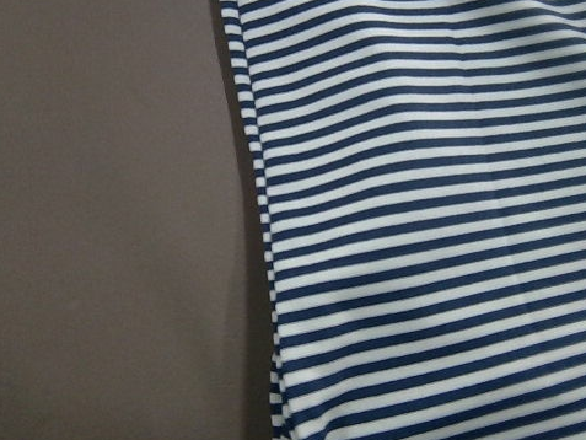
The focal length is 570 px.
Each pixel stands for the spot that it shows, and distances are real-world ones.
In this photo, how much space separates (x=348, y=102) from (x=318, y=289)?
0.211ft

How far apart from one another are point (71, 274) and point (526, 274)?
0.472 ft

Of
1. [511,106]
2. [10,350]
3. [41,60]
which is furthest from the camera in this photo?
[511,106]

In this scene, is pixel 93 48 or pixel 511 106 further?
pixel 511 106

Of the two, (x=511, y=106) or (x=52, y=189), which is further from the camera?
(x=511, y=106)

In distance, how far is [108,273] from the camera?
0.17 meters

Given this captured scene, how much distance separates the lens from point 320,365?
170mm

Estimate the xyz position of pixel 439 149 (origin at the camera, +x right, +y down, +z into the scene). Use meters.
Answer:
(0.049, -0.024, 0.193)

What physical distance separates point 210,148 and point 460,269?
89mm

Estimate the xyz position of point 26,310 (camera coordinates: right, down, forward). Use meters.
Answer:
(-0.079, 0.027, 0.166)

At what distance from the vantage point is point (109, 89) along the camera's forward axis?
186mm

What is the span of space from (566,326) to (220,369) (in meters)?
0.11

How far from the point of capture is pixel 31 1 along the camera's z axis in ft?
0.61

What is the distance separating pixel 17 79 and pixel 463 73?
15.4 centimetres

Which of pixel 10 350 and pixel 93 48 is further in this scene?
pixel 93 48

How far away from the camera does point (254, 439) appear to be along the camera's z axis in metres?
0.17

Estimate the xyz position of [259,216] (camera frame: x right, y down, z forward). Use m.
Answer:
(-0.011, -0.001, 0.182)

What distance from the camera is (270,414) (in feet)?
0.56

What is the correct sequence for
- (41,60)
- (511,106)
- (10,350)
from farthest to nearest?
1. (511,106)
2. (41,60)
3. (10,350)

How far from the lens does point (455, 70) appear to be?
20.8cm

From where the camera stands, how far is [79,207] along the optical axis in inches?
6.91

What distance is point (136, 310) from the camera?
0.17m
